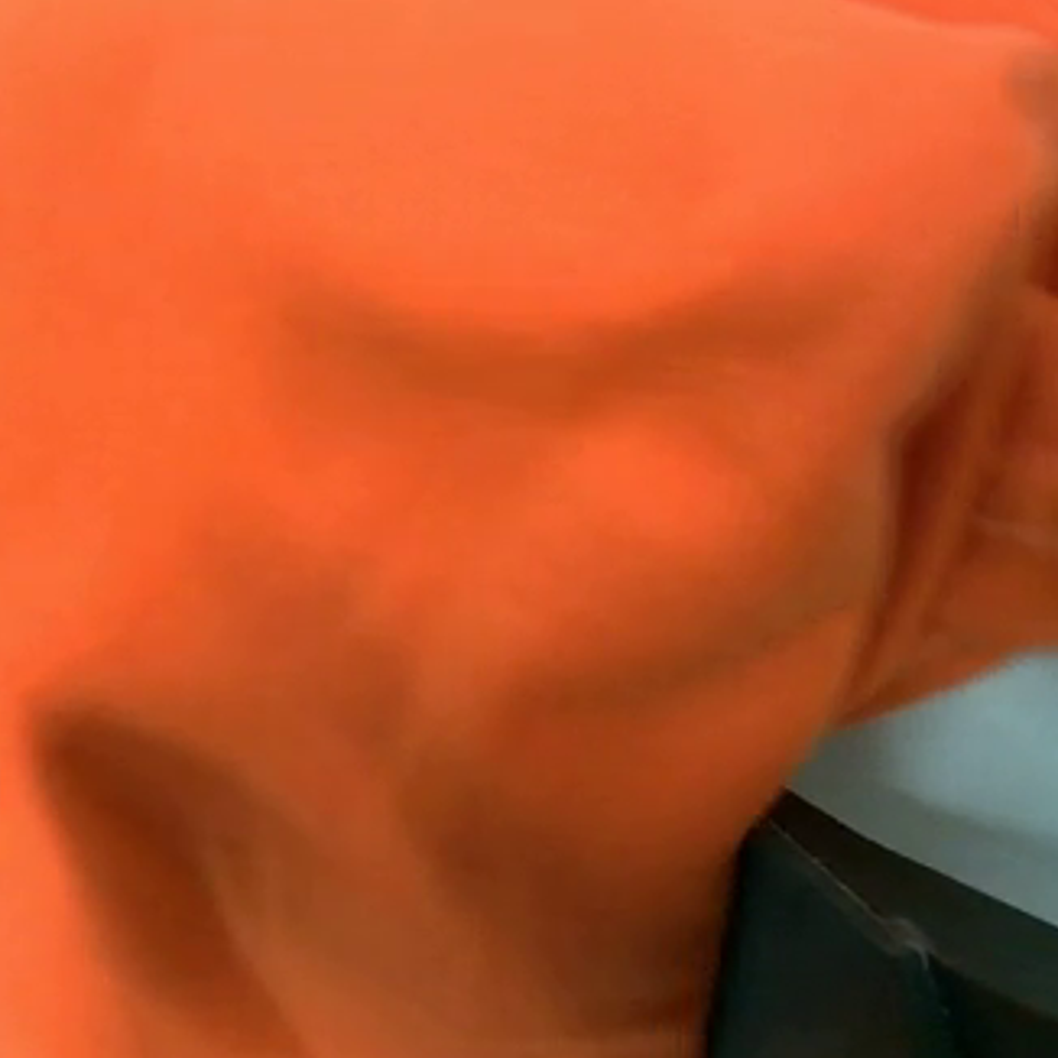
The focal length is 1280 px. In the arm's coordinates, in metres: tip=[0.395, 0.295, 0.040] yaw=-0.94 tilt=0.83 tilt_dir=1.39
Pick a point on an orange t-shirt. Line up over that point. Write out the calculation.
Orange t-shirt: at (423, 339)
Spot straight below the gripper: (317, 767)
Gap right in the image ≈ 0.025 m
Gap up in the image ≈ 0.053 m
Image right, in the arm's axes = (cos(yaw), sin(yaw)) = (cos(-0.94), sin(-0.94)) = (0.590, -0.808)
Image up, in the arm's axes = (-sin(yaw), cos(yaw)) = (0.808, 0.590)
Move = gap right × image right + gap up × image up = 0.025 × (0.590, -0.808) + 0.053 × (0.808, 0.590) = (0.058, 0.011) m
New position = tip + move = (0.395, 0.295) + (0.058, 0.011) = (0.453, 0.306) m
Length of the move = √(0.058² + 0.011²) = 0.059 m
Lined up before the move (within 0.02 m)? 0.059 ≥ 0.02, so no
